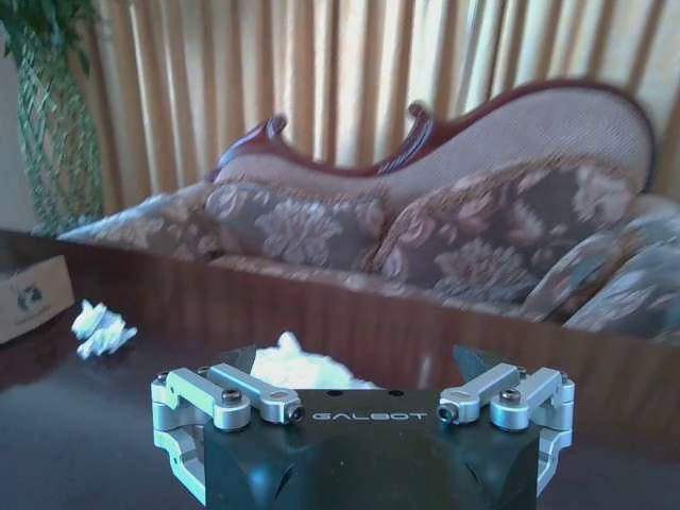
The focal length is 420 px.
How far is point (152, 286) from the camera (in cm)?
50.5
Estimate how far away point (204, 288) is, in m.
0.503
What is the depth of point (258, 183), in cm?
156.8
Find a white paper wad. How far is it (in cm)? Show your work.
Position in the image: (34, 294)
Edges: (21, 270), (40, 323)
Apparent size = √((40 − 21)² + (323 − 270)²) = 56 px
Physical size ≈ 5.8 cm
Distance from the camera = focal length × physical size ÷ apparent size = 420 × 5.8 ÷ 56 = 43.5 cm
